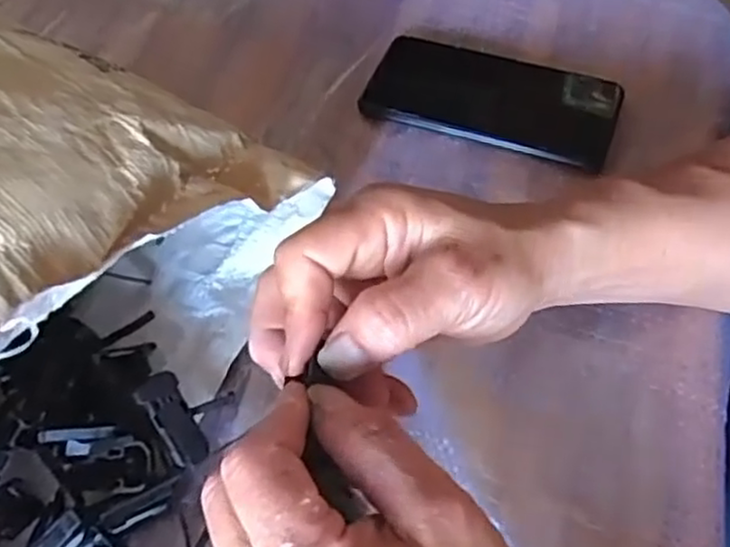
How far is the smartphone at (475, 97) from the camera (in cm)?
45.9
